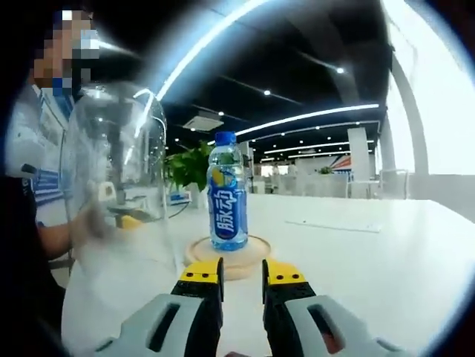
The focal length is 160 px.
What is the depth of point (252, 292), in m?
0.164
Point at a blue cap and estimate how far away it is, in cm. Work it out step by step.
Position in the image: (223, 137)
Edge pixels: (215, 138), (235, 138)
Apparent size = 235 - 215 = 20 px
Real size ≈ 3.5 cm
Distance = focal length × real size / apparent size = 160 × 3.5 / 20 = 28.0 cm
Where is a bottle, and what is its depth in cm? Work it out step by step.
Position in the image: (226, 175)
Edge pixels: (207, 191), (244, 190)
Apparent size = √((244 - 207)² + (191 - 190)²) = 37 px
Real size ≈ 6.2 cm
Distance = focal length × real size / apparent size = 160 × 6.2 / 37 = 26.8 cm
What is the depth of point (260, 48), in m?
1.801
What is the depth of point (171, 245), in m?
0.302
